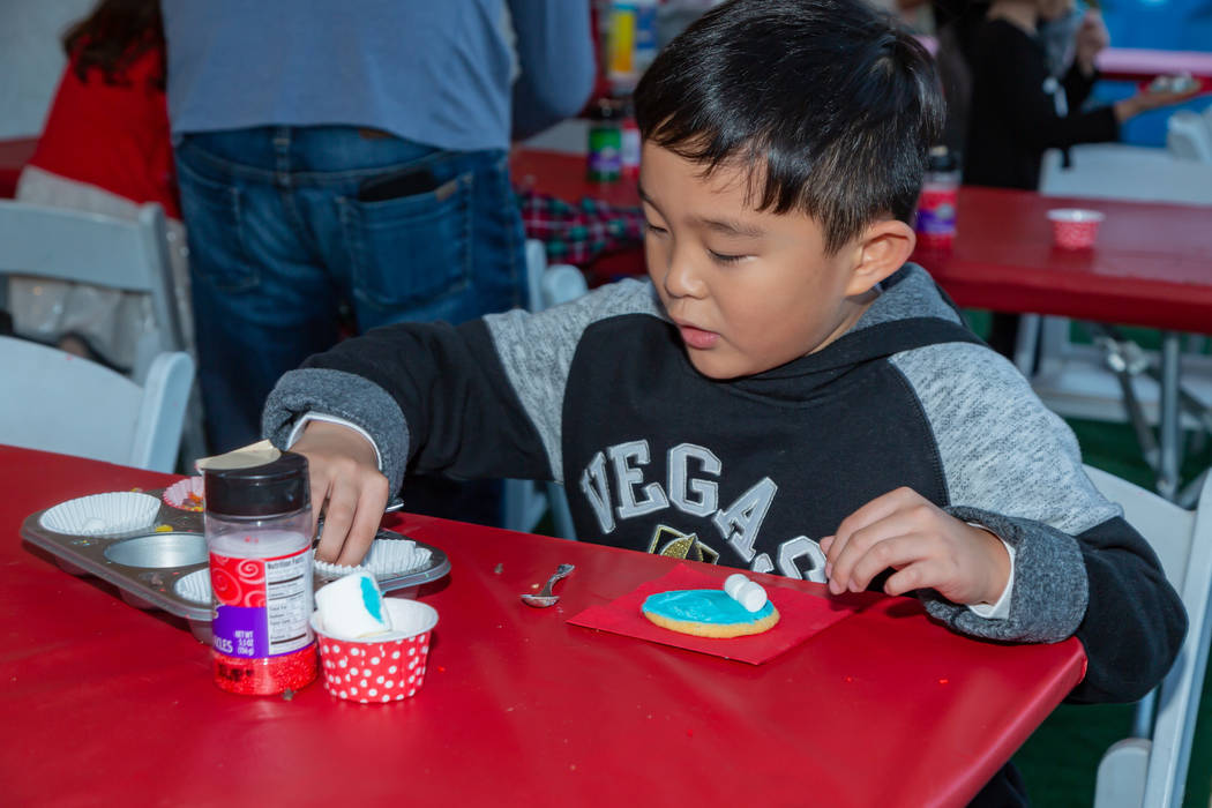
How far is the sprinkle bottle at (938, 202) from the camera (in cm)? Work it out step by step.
Edge pixels: (942, 145), (934, 247)
Actual size ≈ 20.3 cm
Size in pixels = √((942 − 934)² + (247 − 145)²) = 102 px
Focal length ≈ 1260 px
Depth = focal length × actual size / size in pixels = 1260 × 20.3 / 102 = 250.8 cm
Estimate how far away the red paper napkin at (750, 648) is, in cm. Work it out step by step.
Edge pixels: (570, 623), (851, 610)
Actual size ≈ 21.4 cm
Size in pixels = √((851 − 570)² + (623 − 610)²) = 281 px
Depth = focal length × actual size / size in pixels = 1260 × 21.4 / 281 = 96.0 cm
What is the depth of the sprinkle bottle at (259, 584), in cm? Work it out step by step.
Edge pixels: (251, 449), (268, 696)
Actual size ≈ 15.7 cm
Size in pixels = √((268 − 251)² + (696 − 449)²) = 248 px
Depth = focal length × actual size / size in pixels = 1260 × 15.7 / 248 = 79.8 cm
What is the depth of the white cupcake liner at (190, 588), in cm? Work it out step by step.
Edge pixels: (173, 587), (211, 587)
Actual size ≈ 2.8 cm
Size in pixels = 211 − 173 = 38 px
Depth = focal length × actual size / size in pixels = 1260 × 2.8 / 38 = 92.8 cm
